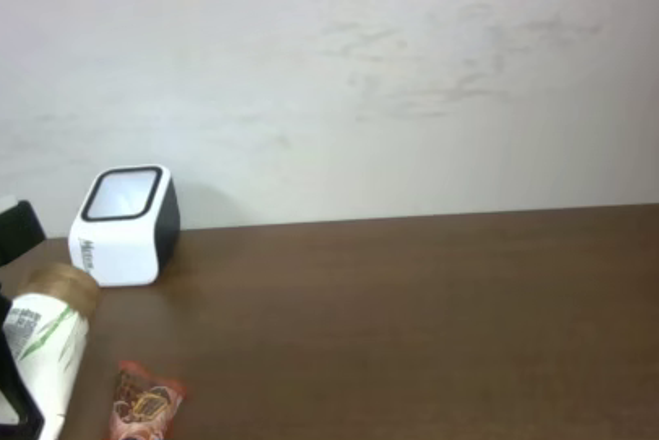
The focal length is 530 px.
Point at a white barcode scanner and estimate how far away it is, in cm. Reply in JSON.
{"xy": [125, 231], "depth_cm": 51.2}
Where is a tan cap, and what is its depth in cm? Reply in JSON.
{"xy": [60, 281], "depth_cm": 31.1}
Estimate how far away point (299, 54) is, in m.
0.544
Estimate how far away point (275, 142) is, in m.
0.592
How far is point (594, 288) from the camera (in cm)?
44.5
